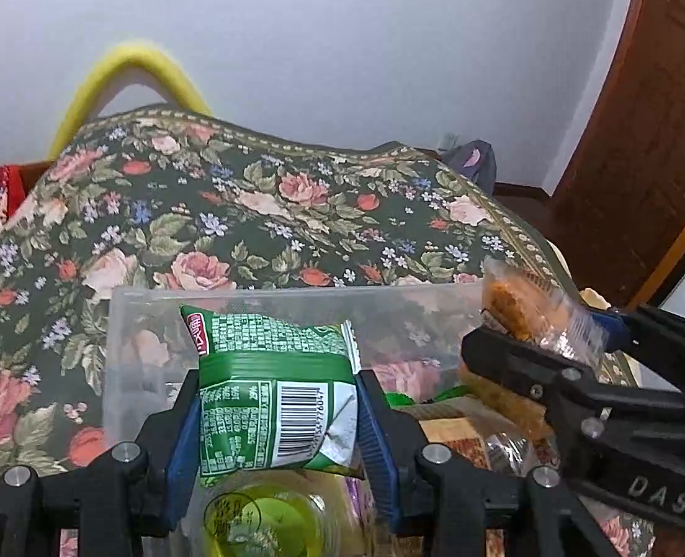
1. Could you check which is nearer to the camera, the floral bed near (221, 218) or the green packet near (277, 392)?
The green packet
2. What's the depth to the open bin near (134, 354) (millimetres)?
133 mm
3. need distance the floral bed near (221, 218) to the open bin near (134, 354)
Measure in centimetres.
18.7 cm
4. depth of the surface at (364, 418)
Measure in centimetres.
10.2 cm
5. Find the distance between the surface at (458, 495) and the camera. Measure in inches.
2.6 in
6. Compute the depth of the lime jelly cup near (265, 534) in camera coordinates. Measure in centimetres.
11.7 cm
